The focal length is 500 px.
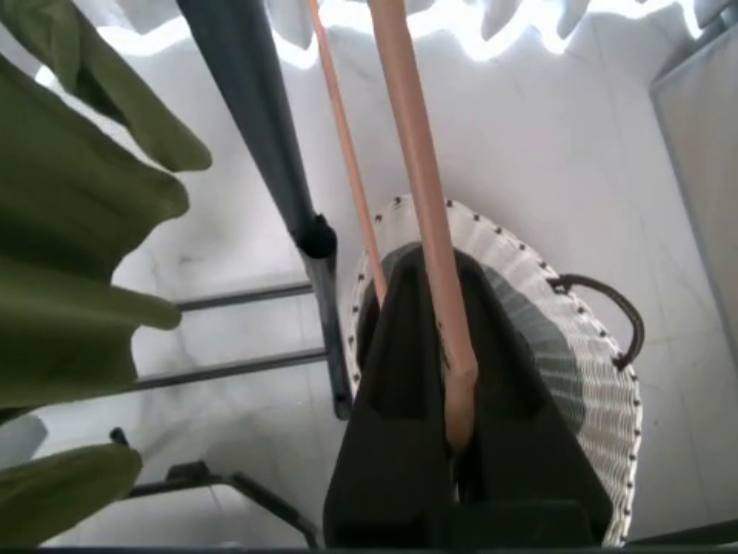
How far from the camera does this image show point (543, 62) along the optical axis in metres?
1.222

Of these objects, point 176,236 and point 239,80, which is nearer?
point 239,80

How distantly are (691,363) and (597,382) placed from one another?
567 mm

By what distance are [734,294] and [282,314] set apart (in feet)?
3.412

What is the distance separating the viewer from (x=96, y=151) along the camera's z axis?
422 millimetres

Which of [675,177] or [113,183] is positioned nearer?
[113,183]

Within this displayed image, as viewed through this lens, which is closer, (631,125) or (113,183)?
(113,183)

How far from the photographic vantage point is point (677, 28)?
1.272 m

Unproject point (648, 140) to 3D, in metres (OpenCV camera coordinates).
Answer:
(0.716, -0.350, 1.218)

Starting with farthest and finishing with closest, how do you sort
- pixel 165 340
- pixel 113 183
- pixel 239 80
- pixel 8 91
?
pixel 165 340 > pixel 113 183 > pixel 8 91 > pixel 239 80

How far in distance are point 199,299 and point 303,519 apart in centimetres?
50.3

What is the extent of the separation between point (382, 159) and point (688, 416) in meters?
0.923

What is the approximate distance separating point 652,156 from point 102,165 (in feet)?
4.103

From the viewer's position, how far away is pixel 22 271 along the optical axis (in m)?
0.378

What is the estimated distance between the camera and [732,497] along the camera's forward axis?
3.463ft

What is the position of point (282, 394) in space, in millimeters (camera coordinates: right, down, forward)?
(-183, 248, 1039)

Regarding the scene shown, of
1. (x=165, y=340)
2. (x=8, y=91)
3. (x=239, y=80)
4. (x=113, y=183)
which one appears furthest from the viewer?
(x=165, y=340)

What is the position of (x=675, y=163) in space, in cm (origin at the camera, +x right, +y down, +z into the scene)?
(78.3, -28.9, 120.7)

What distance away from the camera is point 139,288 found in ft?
3.438

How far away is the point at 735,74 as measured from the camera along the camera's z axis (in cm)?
102.8

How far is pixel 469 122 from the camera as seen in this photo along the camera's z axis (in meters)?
1.181

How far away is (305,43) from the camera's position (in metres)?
1.109

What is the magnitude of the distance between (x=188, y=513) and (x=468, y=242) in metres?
0.773
